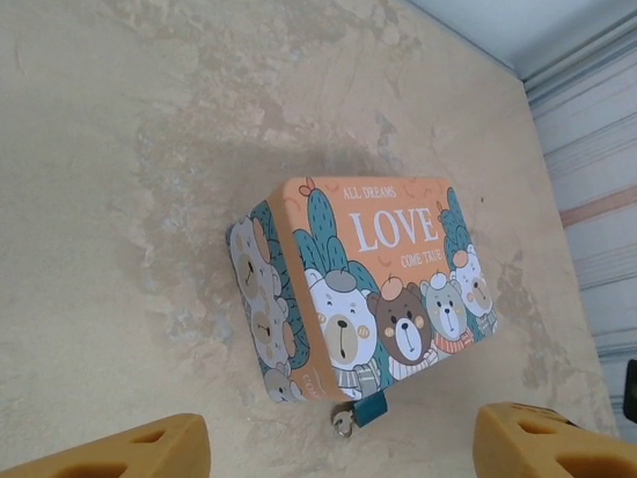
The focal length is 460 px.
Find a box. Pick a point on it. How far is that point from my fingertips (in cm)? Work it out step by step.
Where the fingertips would meet: pixel (343, 435), depth ≈ 9.3 cm
Box: pixel (373, 267), depth ≈ 28.0 cm
Ahead = object depth − fingertip depth = 28.0 − 9.3 = 18.7 cm
Right of the fingertips ≈ 2.2 cm
Down from the fingertips ≈ -3.4 cm
Distance = √(ahead² + right² + down²) = √(18.7² + 2.2² + (-3.4)²) = 19.1 cm
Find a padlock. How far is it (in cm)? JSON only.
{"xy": [368, 407], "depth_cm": 32.4}
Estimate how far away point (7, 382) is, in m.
0.207
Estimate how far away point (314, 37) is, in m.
0.426
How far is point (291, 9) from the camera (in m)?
0.414
